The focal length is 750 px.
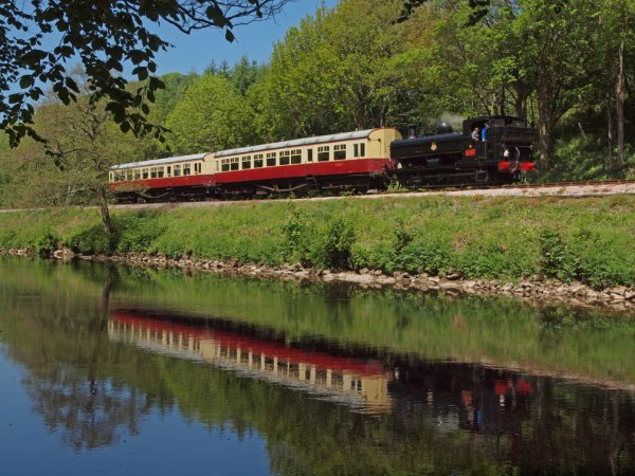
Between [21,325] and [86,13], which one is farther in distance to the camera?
[21,325]

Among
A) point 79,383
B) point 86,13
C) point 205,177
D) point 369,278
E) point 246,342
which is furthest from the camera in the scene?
point 205,177

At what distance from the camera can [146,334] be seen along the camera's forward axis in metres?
18.5

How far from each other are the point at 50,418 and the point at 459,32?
32083 mm

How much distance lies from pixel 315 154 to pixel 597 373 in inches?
1089

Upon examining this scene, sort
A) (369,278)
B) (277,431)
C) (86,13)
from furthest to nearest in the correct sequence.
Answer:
(369,278)
(277,431)
(86,13)

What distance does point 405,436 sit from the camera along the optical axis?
33.7 feet

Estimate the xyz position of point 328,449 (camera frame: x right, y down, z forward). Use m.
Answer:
(0.15, 2.77, 9.81)

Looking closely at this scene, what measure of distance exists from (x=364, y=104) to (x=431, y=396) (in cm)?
4233

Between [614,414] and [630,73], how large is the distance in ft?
125

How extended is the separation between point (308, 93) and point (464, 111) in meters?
13.7

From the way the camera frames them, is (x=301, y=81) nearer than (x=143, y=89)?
No

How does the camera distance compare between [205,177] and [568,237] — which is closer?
[568,237]

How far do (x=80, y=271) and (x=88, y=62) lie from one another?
31.6 meters

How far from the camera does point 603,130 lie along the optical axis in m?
47.3

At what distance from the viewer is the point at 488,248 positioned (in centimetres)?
2684

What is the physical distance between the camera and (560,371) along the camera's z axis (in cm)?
1425

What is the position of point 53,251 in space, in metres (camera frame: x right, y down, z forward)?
(-17.74, 0.89, 50.28)

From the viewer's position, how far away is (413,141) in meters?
35.7

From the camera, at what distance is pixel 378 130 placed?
123 feet

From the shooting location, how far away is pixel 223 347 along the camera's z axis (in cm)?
1684

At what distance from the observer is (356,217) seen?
1323 inches

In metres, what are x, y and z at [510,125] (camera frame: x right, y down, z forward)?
(8.25, -4.82, 31.98)
